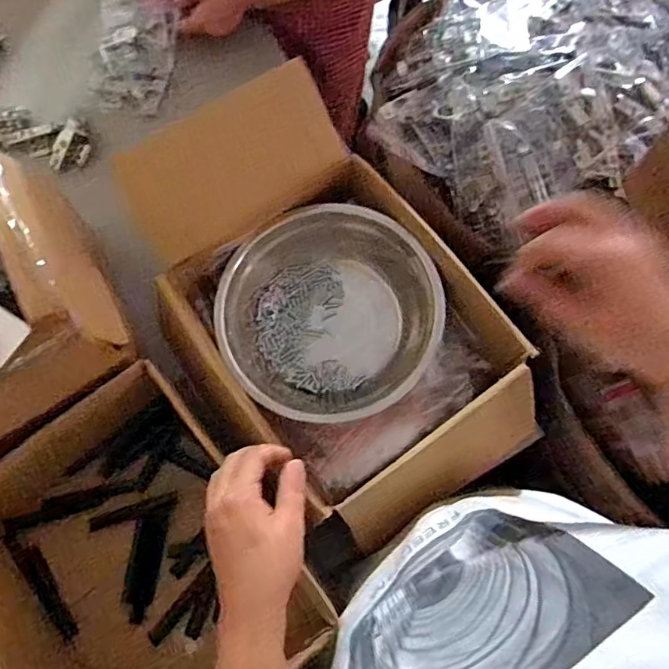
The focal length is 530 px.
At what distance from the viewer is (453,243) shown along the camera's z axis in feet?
2.38

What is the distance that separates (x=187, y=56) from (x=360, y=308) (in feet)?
1.60

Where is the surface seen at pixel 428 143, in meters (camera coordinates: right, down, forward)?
(0.122, -0.250, 0.682)

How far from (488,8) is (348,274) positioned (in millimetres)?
417

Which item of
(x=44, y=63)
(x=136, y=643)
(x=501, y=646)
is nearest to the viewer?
(x=501, y=646)

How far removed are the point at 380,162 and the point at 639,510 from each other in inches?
21.01

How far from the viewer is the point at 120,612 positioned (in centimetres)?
57.9

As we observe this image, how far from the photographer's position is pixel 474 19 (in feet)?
2.30

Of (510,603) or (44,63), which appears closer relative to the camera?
(510,603)

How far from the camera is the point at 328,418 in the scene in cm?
56.9

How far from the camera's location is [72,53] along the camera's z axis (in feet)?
2.79

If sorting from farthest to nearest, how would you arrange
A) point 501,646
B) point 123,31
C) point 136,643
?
point 123,31, point 136,643, point 501,646

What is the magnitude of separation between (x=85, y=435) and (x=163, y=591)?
0.633ft

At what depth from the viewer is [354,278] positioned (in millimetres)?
666

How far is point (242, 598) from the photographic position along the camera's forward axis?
1.250 ft

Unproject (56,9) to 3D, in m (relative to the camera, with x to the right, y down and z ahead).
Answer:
(-0.461, -0.541, 0.852)

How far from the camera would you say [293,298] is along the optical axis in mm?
658

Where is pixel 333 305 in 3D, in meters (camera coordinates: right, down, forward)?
(-0.002, -0.038, 0.663)

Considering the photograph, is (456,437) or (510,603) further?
(456,437)

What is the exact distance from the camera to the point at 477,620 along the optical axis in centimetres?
30.8

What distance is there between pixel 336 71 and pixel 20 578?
838 mm

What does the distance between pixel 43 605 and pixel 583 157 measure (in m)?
0.79

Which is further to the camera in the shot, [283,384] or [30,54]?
[30,54]
